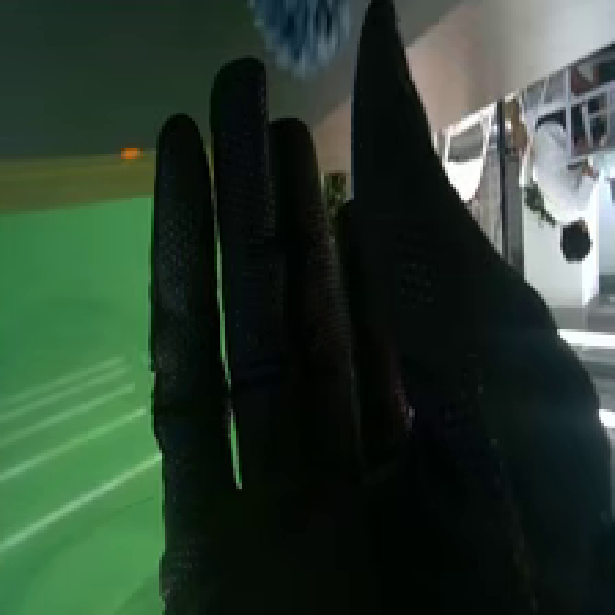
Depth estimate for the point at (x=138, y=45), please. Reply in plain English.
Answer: The camera sees the point at (x=138, y=45) at a depth of 144 mm.
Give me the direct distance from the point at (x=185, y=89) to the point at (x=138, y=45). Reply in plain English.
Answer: The point at (x=185, y=89) and the point at (x=138, y=45) are 36 mm apart.
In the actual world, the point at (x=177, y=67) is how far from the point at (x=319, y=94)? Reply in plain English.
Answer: The distance from the point at (x=177, y=67) to the point at (x=319, y=94) is 109 mm.
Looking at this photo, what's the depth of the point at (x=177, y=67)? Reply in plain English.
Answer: The estimated depth of the point at (x=177, y=67) from the camera is 163 mm.
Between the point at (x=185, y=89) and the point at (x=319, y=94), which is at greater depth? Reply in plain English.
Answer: Between the point at (x=319, y=94) and the point at (x=185, y=89), the one that lies farther from the camera is the point at (x=319, y=94).
